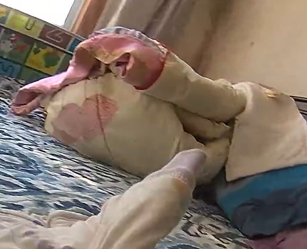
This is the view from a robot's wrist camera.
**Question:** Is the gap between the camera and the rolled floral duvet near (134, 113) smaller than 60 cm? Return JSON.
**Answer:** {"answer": false}

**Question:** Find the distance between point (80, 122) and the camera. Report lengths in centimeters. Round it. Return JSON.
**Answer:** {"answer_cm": 99}

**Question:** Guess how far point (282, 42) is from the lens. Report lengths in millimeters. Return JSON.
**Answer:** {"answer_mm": 1692}

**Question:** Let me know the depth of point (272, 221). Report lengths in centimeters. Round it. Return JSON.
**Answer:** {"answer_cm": 86}

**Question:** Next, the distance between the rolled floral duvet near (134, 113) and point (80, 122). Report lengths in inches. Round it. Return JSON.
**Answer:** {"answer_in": 7}

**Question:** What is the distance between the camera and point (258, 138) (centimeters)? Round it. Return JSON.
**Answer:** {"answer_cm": 106}

